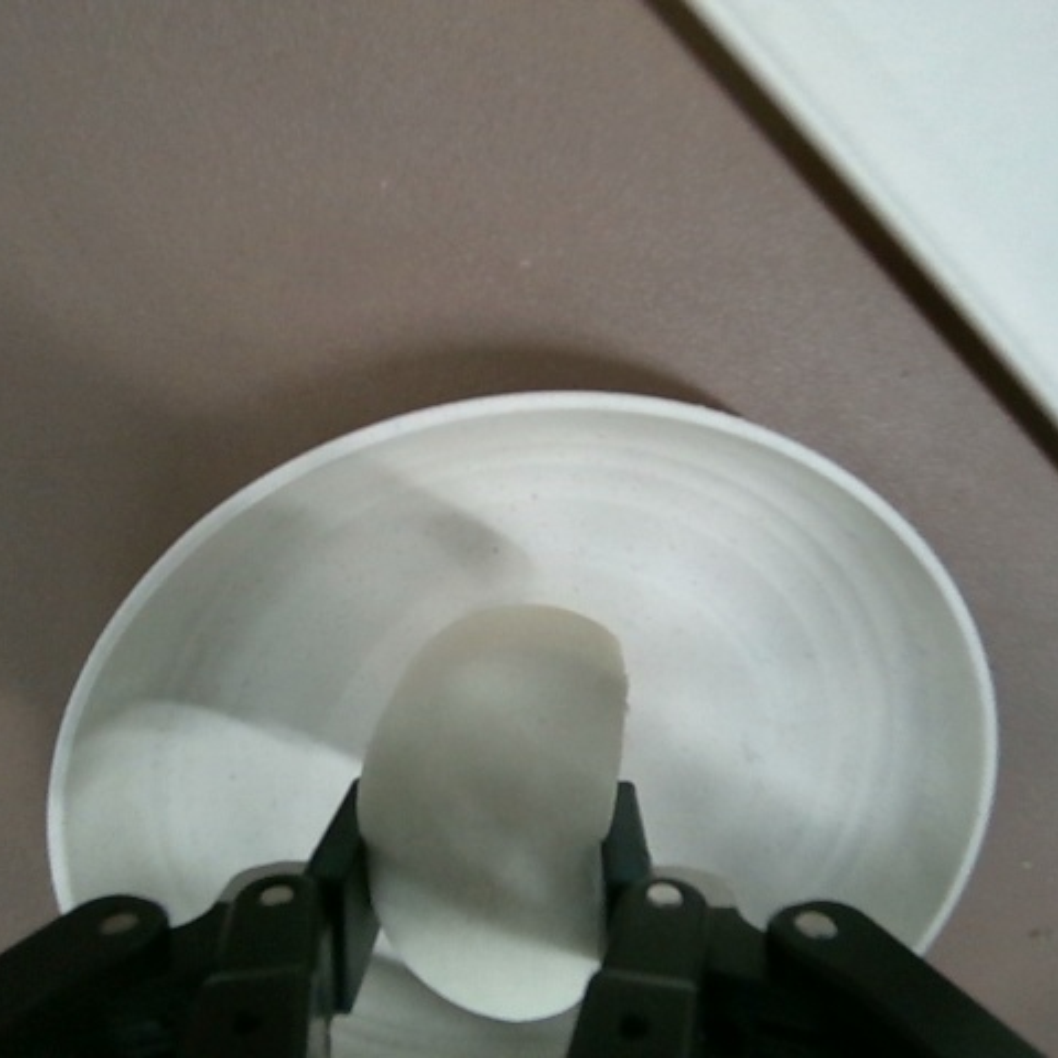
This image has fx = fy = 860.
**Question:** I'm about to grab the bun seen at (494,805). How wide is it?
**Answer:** Around 1.5 in, I'd say.

